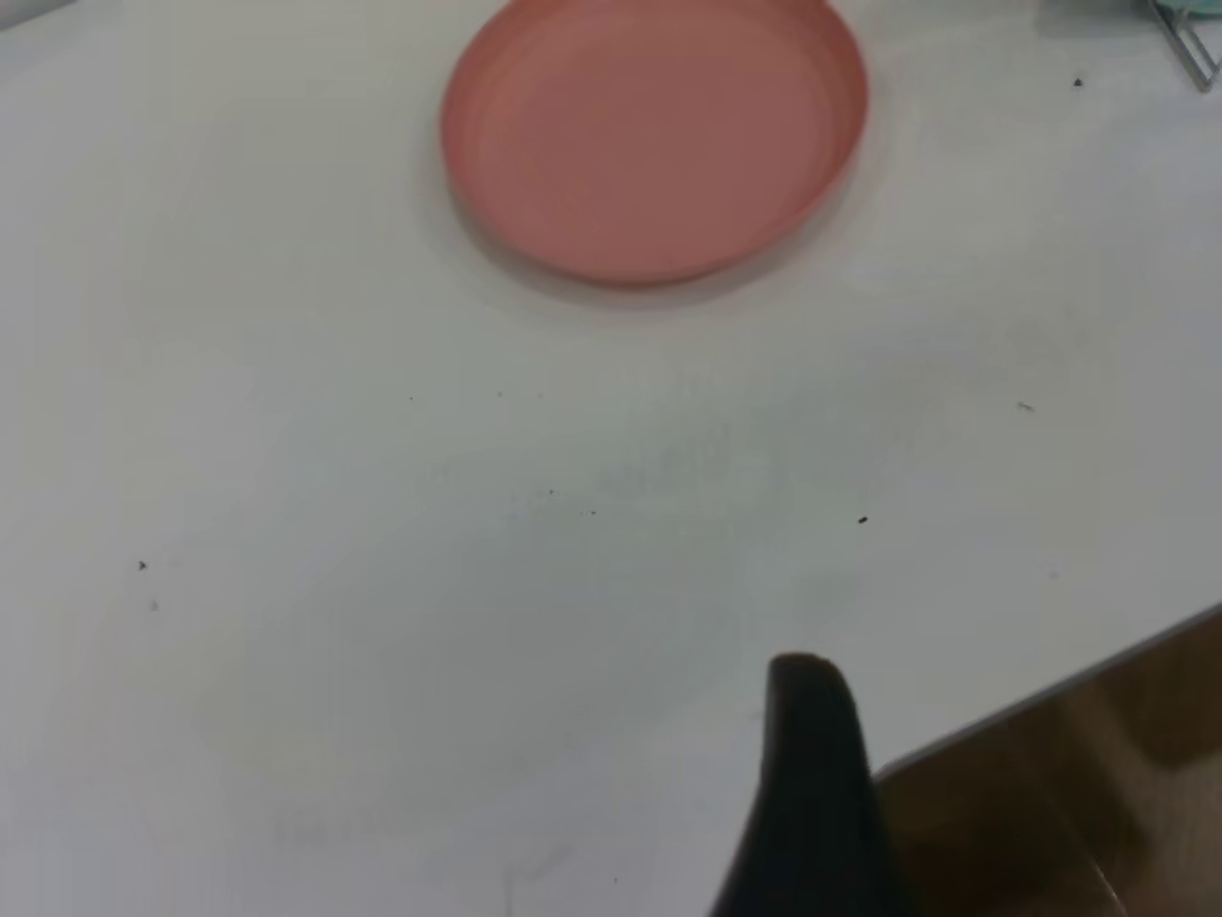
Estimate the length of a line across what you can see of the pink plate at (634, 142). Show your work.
Actual span ≈ 19.3 cm
Opposite edges: (443, 142), (858, 142)
Span in the image = 858 − 443 = 415 px
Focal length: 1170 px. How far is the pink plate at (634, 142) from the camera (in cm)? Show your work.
Distance from the camera = focal length × actual span / span in the image = 1170 × 19.3 / 415 = 54.4 cm
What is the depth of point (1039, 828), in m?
1.131
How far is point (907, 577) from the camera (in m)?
0.447
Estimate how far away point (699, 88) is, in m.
0.569
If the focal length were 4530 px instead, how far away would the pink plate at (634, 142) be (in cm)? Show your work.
Distance from the camera = focal length × actual span / span in the image = 4530 × 19.3 / 415 = 210.7 cm
